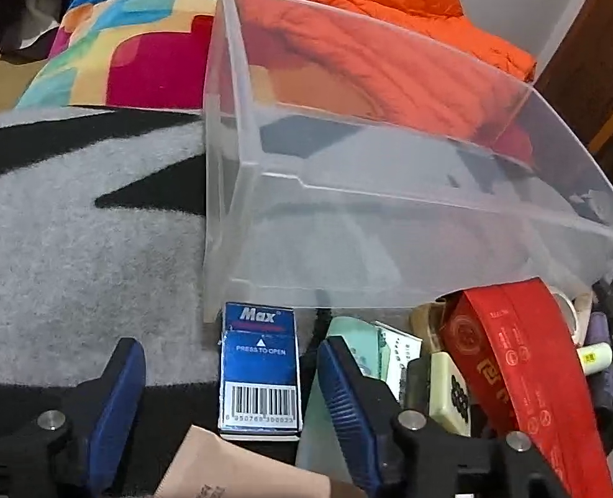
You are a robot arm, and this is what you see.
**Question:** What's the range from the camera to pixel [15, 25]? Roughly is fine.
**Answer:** 52 centimetres

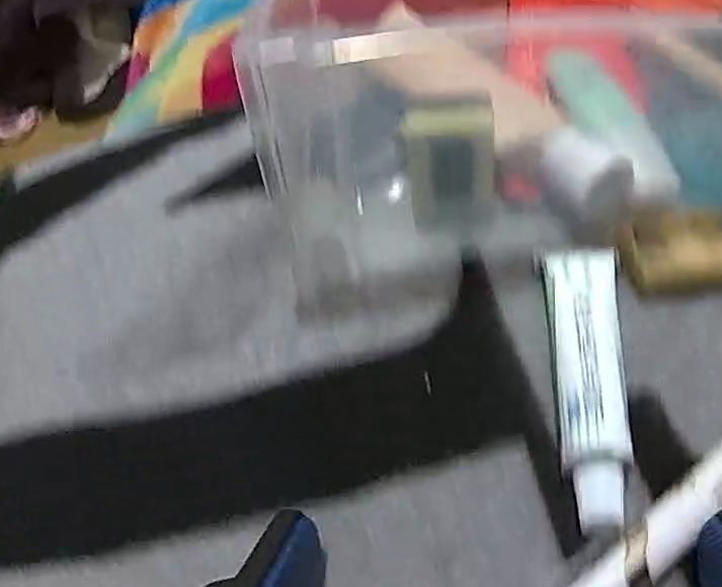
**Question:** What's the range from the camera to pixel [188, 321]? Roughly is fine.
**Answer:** 18 centimetres

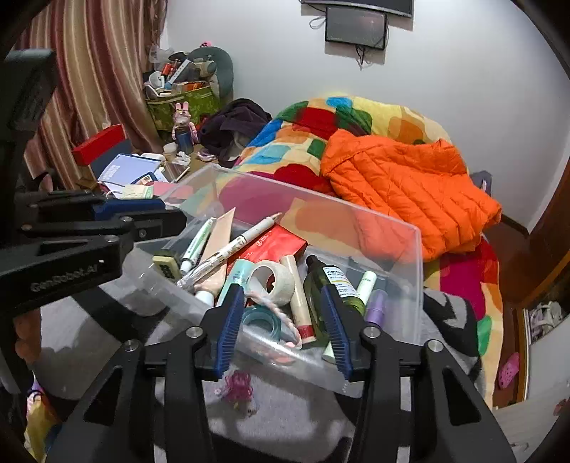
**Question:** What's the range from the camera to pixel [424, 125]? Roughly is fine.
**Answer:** 60 centimetres

